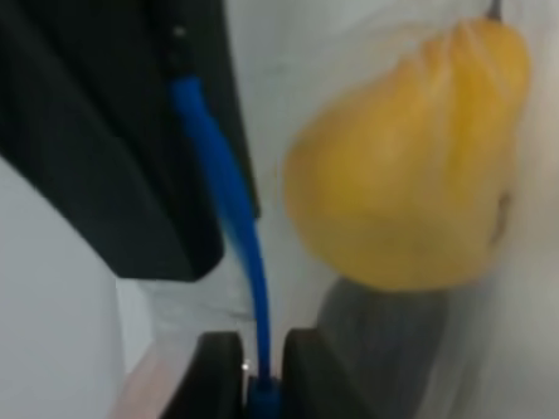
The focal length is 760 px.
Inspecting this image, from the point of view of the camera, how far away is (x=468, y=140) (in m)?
0.185

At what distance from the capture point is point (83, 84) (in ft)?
0.270

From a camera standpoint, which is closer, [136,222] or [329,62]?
[136,222]

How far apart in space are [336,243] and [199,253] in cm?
10.2

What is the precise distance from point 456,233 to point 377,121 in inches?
1.41

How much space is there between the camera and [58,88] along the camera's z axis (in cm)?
8.4

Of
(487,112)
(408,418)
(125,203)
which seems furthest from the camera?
(408,418)

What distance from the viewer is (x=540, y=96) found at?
0.652 feet

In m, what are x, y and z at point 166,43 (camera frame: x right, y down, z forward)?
(-0.013, -0.019, 0.087)

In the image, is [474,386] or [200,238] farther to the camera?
[474,386]

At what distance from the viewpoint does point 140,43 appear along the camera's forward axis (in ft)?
0.277

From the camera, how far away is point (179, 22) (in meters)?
0.086

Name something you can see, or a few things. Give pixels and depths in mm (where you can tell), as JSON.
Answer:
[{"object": "yellow pear", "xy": [407, 160], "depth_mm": 184}, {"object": "zipper strip", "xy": [259, 399]}]

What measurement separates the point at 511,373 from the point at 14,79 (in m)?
0.173

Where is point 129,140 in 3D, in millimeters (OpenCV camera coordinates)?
(-18, -8, 89)

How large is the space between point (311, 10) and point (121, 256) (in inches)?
6.77

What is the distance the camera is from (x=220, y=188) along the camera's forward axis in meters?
0.102

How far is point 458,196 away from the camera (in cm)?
19.2
